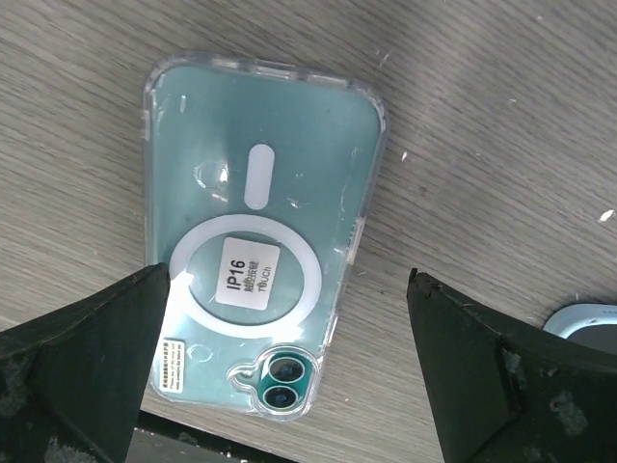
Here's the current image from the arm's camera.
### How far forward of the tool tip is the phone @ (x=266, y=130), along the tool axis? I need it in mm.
24

